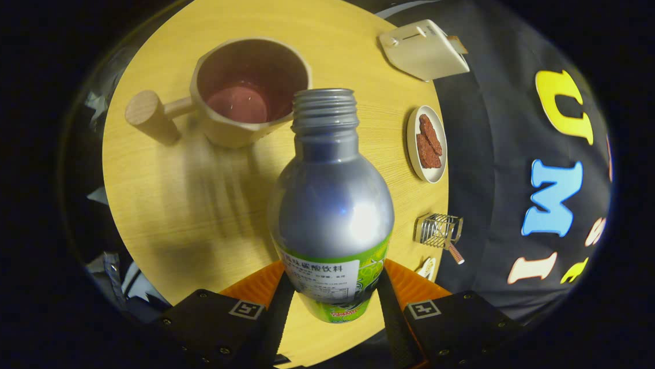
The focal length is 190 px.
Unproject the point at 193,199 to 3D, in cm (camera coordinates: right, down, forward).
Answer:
(-14.7, 1.8, 16.8)

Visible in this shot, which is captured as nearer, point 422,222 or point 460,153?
point 422,222

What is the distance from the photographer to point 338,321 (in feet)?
0.40

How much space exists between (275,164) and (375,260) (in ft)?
0.56

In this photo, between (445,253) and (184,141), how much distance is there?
94.2 cm

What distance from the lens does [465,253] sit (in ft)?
1.97

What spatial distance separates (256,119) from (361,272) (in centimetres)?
19.8

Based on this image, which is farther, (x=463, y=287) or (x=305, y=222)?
(x=463, y=287)

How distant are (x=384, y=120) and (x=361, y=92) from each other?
76mm

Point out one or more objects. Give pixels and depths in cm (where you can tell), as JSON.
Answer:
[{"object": "cream toaster", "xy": [423, 49]}, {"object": "bottle", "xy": [330, 213], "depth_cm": 7.2}, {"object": "small wire rack", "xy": [439, 230]}, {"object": "yellow table", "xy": [195, 213], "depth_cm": 16.8}, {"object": "cup", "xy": [249, 95], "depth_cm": 17.9}]

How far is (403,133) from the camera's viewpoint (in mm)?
355

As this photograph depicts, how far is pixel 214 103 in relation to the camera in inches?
6.42

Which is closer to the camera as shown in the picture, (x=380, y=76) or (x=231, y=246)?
(x=231, y=246)

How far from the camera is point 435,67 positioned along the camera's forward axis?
318mm

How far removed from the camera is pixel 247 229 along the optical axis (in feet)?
0.65

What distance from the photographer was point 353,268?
8.1cm

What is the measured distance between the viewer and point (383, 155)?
322 millimetres

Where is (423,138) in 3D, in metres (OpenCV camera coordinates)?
(0.213, -0.118, 0.372)
